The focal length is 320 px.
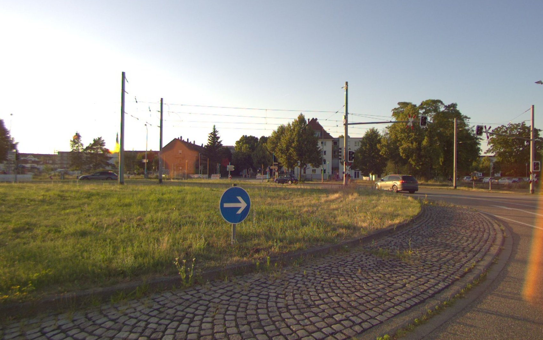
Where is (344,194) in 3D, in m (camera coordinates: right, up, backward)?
(3.62, -1.19, -15.74)

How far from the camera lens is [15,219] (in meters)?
6.55

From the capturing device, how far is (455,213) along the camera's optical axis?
10.7 m

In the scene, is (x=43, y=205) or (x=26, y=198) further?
(x=26, y=198)

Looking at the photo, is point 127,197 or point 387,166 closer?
point 127,197

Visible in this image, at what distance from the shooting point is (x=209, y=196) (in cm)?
1164

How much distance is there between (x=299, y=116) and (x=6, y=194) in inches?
2025

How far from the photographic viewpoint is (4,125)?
191 feet

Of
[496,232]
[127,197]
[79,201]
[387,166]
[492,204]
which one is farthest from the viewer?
[387,166]

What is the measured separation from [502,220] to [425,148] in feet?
125

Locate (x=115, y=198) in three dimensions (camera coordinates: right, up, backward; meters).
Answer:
(-5.14, -0.90, -10.40)

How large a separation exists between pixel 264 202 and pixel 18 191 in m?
9.50

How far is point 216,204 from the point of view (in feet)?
16.6

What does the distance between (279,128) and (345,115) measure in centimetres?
4309

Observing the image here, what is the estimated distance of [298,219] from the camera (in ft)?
24.7

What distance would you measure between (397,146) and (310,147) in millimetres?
16186

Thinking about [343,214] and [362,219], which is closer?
[362,219]

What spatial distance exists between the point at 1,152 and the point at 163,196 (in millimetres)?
65407

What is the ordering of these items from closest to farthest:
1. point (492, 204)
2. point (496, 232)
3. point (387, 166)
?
point (496, 232) → point (492, 204) → point (387, 166)

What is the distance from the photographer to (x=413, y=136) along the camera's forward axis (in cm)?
4493

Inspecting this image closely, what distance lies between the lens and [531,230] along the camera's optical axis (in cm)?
823

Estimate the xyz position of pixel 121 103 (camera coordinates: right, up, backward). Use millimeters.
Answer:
(-11656, 4954, -24427)

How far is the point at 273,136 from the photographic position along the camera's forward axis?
70.0 meters
